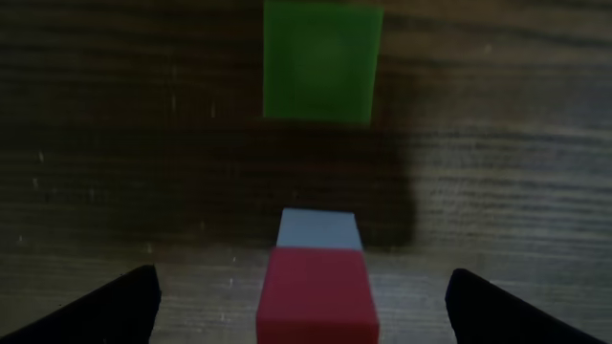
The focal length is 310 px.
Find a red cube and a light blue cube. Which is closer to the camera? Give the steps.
Red cube: pixel (317, 296), depth: about 7.0 cm
Light blue cube: pixel (320, 229), depth: about 9.9 cm
Comparison: 7.0 < 9.9
Answer: red cube
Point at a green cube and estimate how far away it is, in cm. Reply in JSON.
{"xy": [321, 60], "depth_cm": 7.1}
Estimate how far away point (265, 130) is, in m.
0.104
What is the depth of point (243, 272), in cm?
12.3
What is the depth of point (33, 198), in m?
0.115
